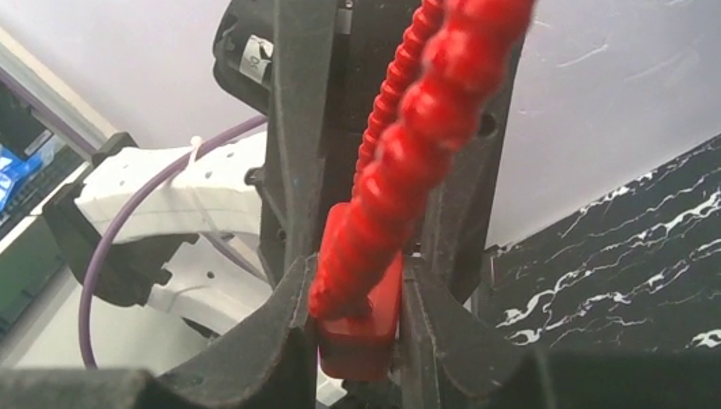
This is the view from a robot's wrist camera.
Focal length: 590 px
is the spot at pixel x=14, y=204 further away than 4600 mm from cam
Answer:
Nope
Please tell me whether the spot at pixel x=196, y=112 or the spot at pixel x=420, y=378 is farther from the camera. Reply in plain English.
Answer:
It would be the spot at pixel x=196, y=112.
Which is the more faraway one, the spot at pixel x=542, y=291 or the spot at pixel x=212, y=161? Reply in plain English.
Answer:
The more distant is the spot at pixel x=542, y=291.
Work out how far the spot at pixel x=530, y=250 is from the camera's viewpoint. Reply in plain English.
Answer:
About 732 mm from the camera.
For the log: distance between the spot at pixel x=14, y=204 and the spot at pixel x=420, y=378? Reply in plain English.
Answer:
Roughly 2991 mm in a straight line.
In this picture, how far from the camera is the spot at pixel x=129, y=55? Reply in plain English.
Answer:
Roughly 742 mm.
How far is the spot at pixel x=530, y=250 away from the spot at pixel x=212, y=161? Reply in plain English.
Answer:
Around 463 mm, point to point.
